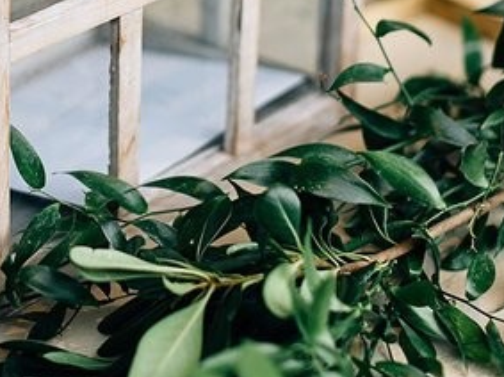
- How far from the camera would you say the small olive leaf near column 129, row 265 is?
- 37.7 inches.
